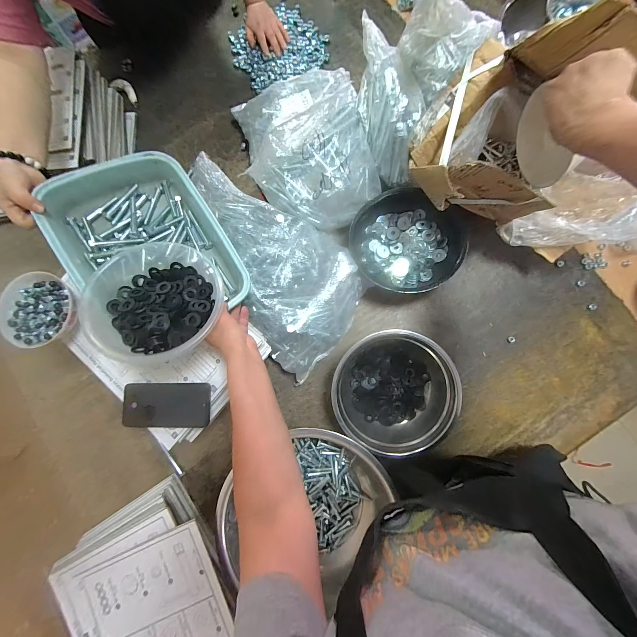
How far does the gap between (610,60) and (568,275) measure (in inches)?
16.86

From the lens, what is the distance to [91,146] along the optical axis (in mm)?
533

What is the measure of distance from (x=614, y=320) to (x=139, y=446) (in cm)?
105.1

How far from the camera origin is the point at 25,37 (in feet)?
1.319

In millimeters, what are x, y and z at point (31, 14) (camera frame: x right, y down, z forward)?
(-428, -455, 408)

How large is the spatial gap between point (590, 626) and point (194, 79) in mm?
1005

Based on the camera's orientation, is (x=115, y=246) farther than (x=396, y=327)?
No

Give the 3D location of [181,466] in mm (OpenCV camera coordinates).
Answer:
(-293, 316, 582)

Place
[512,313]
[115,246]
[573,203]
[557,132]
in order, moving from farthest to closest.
1. [512,313]
2. [573,203]
3. [115,246]
4. [557,132]

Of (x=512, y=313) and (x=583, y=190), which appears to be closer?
(x=583, y=190)

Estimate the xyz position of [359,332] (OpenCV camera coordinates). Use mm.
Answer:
(96, 33, 632)

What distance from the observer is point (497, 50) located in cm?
43.4

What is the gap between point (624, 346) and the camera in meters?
0.568

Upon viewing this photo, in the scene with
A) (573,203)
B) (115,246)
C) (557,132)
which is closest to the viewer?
(557,132)

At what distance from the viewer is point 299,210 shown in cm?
57.2

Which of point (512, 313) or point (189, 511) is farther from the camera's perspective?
point (512, 313)

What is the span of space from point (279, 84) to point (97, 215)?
443mm

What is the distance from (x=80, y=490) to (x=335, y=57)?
1.095 meters

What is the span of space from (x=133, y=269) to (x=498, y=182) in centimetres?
61.5

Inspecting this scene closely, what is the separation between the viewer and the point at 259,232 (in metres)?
0.573

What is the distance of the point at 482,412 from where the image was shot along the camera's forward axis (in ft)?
1.915

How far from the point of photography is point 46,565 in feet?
1.494

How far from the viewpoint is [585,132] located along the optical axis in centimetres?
28.9
